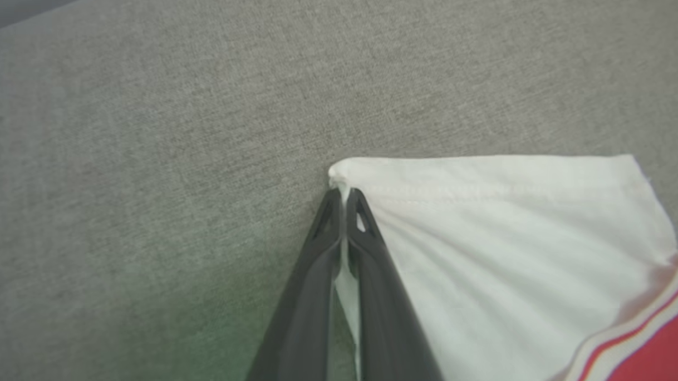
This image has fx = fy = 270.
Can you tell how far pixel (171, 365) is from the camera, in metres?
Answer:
0.087
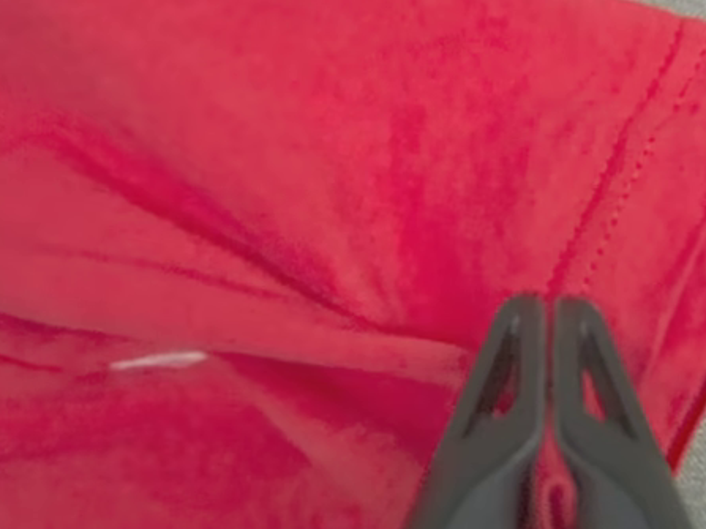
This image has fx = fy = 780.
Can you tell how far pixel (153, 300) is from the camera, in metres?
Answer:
0.138
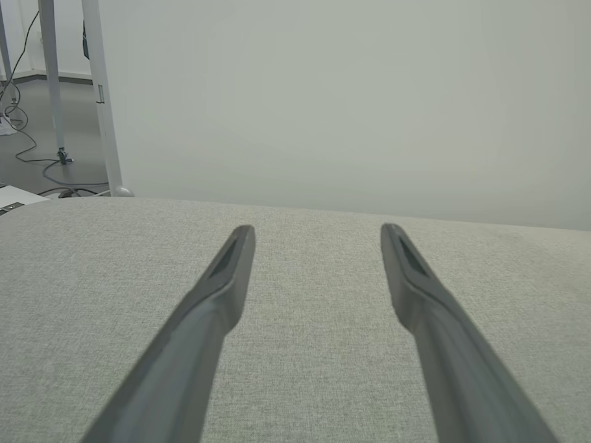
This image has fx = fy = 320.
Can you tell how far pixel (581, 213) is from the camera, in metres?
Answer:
0.645
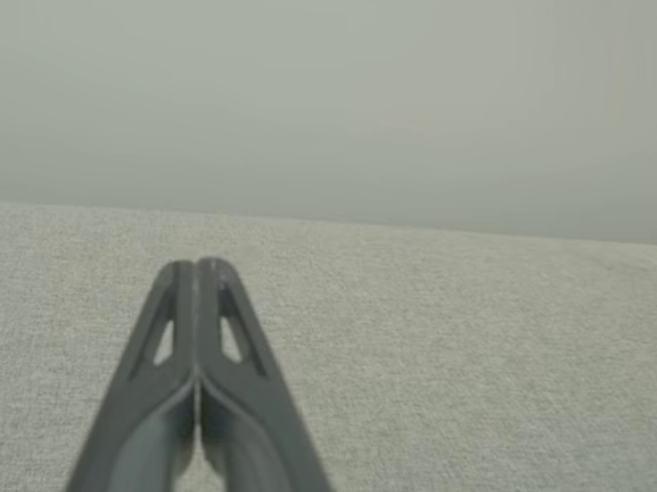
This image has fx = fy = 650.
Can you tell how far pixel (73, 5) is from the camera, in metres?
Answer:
0.482
